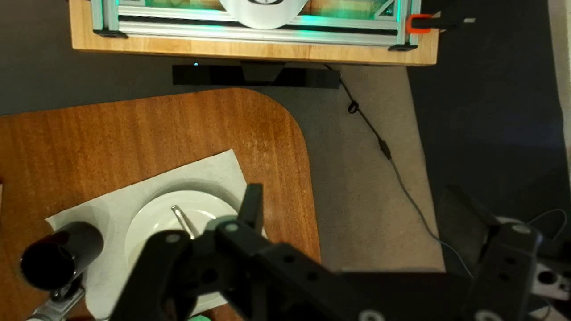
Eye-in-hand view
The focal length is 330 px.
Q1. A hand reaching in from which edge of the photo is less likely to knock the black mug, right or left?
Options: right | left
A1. right

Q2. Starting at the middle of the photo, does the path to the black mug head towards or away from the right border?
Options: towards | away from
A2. away from

